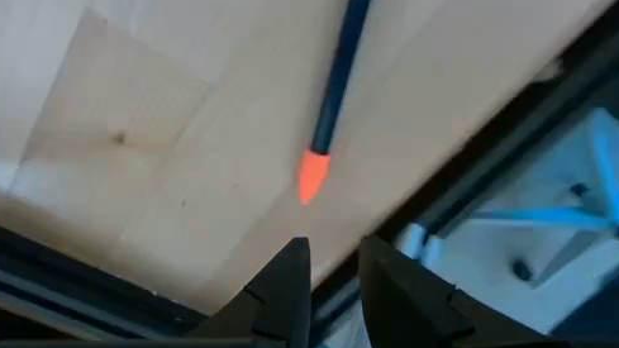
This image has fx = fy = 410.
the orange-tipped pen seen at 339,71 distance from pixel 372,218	7 cm
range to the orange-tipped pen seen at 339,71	15 cm
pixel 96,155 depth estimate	16 cm
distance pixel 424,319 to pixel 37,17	15 cm
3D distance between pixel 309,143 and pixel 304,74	3 cm
